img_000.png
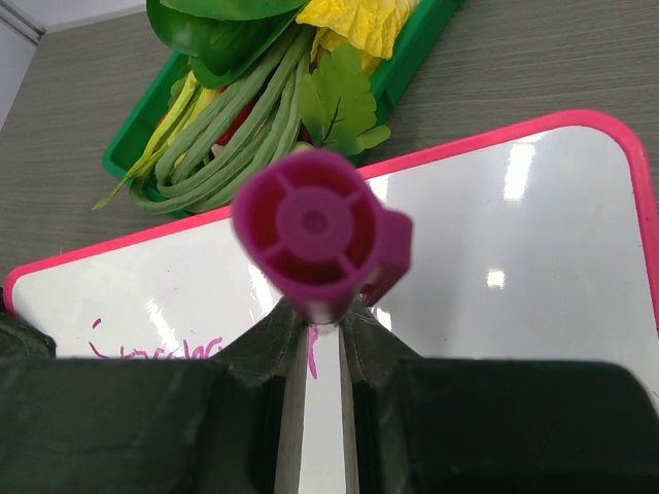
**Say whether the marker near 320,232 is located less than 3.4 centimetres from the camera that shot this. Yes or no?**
no

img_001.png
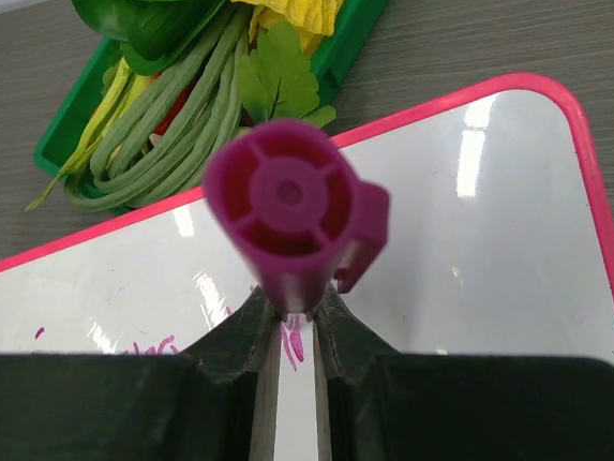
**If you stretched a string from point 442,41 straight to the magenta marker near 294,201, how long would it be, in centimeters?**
35 centimetres

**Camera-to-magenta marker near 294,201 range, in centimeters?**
6 centimetres

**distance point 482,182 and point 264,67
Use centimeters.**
17 centimetres

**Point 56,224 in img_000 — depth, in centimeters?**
50 centimetres

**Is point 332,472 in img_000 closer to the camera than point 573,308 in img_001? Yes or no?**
no

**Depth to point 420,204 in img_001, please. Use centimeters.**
17 centimetres

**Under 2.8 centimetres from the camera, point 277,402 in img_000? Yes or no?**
no

